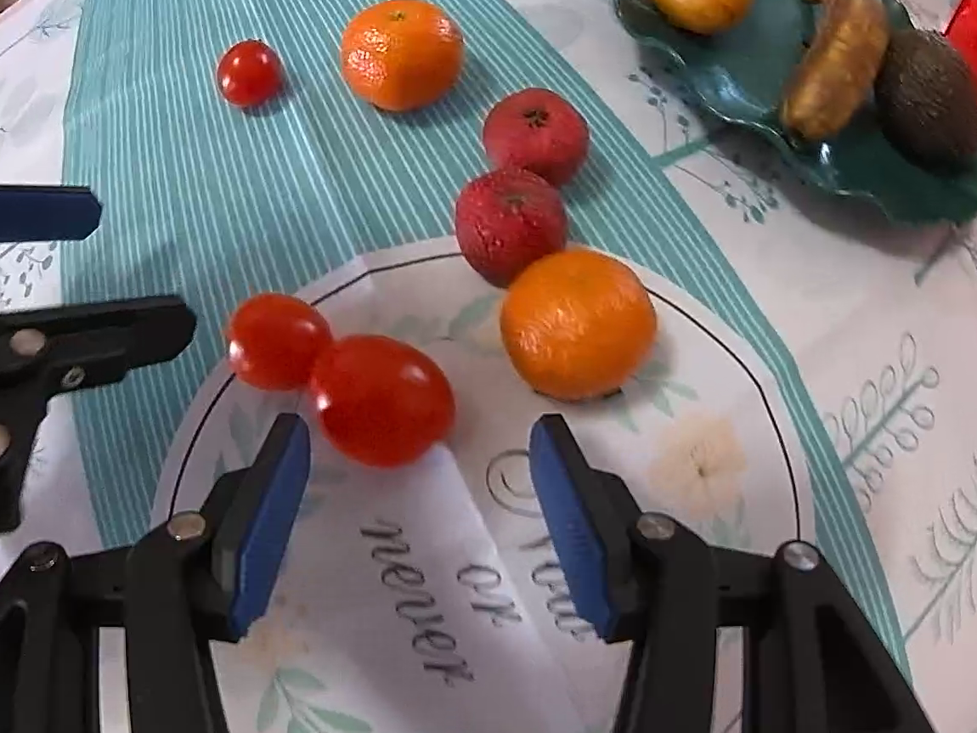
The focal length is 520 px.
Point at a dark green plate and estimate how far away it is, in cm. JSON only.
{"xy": [741, 63], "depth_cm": 18.6}
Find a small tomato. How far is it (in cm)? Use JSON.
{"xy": [249, 71], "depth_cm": 18.6}
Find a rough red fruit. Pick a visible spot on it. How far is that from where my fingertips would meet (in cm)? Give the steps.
Where the fingertips would meet: at (423, 433), depth ≈ 12.9 cm
Rough red fruit: at (511, 223), depth ≈ 13.9 cm
Ahead = object depth - fingertip depth = 13.9 - 12.9 = 1.0 cm
Right of the fingertips ≈ 2.4 cm
Down from the fingertips ≈ -5.4 cm
Total distance = √(ahead² + right² + down²) = √(1.0² + 2.4² + (-5.4)²) = 6.0 cm
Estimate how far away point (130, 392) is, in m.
0.154
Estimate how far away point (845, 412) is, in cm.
12.8
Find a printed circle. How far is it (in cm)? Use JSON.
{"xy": [714, 470], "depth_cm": 12.8}
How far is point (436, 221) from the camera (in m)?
0.170
